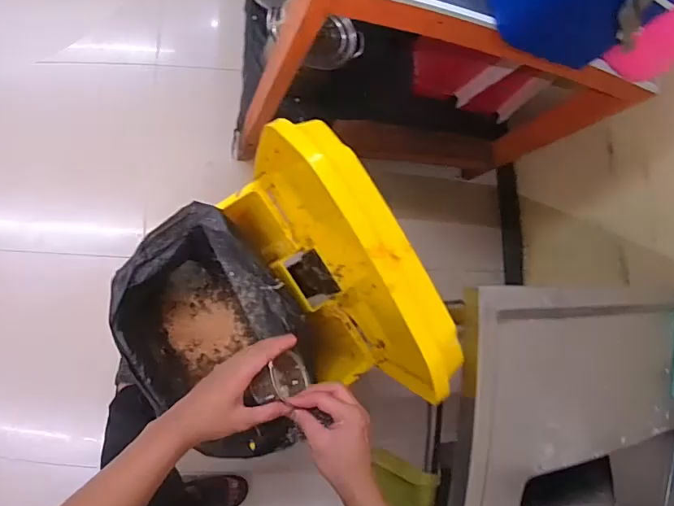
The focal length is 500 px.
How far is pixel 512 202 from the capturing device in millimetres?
1669

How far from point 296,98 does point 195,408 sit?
1093 millimetres

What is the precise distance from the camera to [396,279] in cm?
52.8

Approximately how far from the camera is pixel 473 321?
0.627 m

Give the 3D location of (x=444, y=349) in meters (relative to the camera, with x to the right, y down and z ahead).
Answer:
(0.126, 0.108, 0.555)

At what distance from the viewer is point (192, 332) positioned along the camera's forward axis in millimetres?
1048

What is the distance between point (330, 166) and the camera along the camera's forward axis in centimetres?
53.1

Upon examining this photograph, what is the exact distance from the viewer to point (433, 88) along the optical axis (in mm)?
1490

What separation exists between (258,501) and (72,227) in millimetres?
977

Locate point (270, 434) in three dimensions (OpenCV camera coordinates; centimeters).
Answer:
(-10.4, 31.6, 82.9)

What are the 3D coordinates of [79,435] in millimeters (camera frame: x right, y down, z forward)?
(-654, 499, 1138)

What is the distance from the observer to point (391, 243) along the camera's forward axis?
53.9 cm

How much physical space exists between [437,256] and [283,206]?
39.72 inches

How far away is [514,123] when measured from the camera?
1452 millimetres

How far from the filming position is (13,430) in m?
1.061
